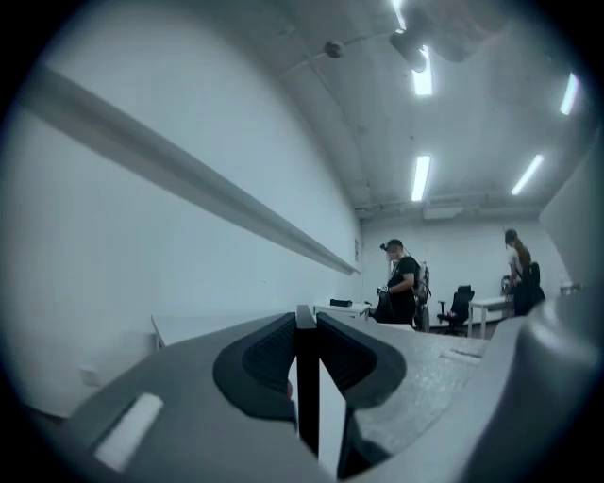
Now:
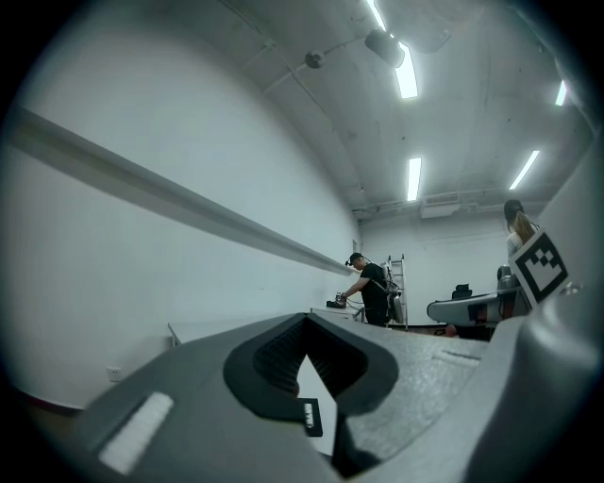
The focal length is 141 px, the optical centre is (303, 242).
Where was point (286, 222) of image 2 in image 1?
[294, 209]
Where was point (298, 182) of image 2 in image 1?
[307, 171]
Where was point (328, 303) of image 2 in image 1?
[332, 301]
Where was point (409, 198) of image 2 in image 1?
[413, 198]
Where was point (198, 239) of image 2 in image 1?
[195, 217]
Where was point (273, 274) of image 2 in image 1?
[277, 266]
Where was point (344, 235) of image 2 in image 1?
[348, 233]
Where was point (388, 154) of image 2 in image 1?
[395, 152]
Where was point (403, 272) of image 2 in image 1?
hidden
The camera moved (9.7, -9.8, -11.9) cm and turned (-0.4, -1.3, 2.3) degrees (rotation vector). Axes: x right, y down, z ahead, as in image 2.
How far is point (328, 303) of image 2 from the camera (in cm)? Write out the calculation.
Match in image 1: (332, 301)
Lens distortion: small
Corrected for the turn = (332, 301) rotated by (0.4, 1.3, -2.3) degrees = (338, 299)
Disparity in x = 338 − 328 = 10 px
Pixels from centre = 338 − 303 = 35 px
Depth = (focal length × move right − pixels from centre × move ahead) ÷ disparity = (141 × 9.7 − 35 × (-11.9)) ÷ 10 = (1367.7 − (-416.5)) ÷ 10 = 1784.2 ÷ 10 = 178.4 cm
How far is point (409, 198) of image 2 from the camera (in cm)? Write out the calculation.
Match in image 1: (413, 198)
Lens distortion: too large to triangulate
Estimated depth ≈ 233.2 cm
